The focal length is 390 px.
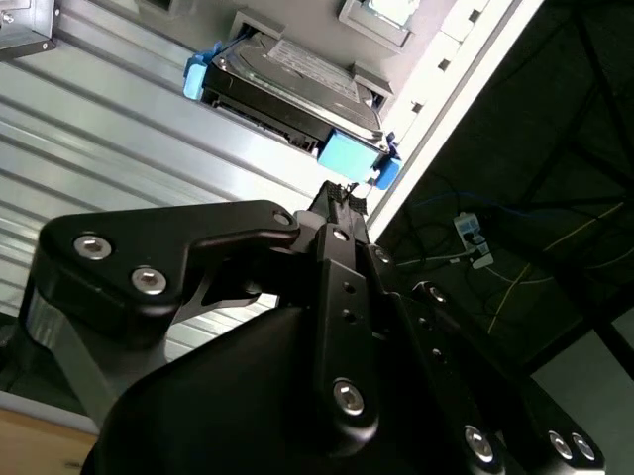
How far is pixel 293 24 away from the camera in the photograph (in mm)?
302

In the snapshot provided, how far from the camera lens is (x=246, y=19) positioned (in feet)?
0.881

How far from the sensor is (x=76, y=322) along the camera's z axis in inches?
2.75

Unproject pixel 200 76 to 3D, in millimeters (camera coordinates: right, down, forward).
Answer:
(-53, -73, 178)

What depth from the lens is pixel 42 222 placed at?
1.388ft

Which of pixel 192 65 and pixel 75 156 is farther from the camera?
pixel 75 156

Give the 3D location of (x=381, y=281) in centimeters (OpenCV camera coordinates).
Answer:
(1.9, 1.3, 11.3)

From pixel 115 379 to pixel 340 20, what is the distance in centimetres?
29.5

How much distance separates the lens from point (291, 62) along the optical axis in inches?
9.49

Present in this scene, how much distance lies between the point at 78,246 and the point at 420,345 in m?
0.071

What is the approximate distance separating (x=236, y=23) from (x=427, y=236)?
1194mm

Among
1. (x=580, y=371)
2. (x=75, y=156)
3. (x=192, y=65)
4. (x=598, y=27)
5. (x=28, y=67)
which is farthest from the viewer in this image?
(x=580, y=371)

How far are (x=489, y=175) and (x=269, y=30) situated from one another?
1.120 m

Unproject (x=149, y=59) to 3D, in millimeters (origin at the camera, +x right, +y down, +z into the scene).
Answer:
(-140, -148, 328)

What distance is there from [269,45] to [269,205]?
18.0cm

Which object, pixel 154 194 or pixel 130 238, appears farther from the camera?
pixel 154 194

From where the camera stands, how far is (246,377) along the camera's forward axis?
6.7 centimetres

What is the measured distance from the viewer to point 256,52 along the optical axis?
220 mm

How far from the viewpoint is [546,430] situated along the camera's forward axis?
0.083m

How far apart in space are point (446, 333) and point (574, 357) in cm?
178.5

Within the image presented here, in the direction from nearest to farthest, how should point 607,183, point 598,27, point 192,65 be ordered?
point 192,65 < point 598,27 < point 607,183

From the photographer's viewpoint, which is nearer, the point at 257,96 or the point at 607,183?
the point at 257,96

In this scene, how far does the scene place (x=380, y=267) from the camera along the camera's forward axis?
12.0 cm
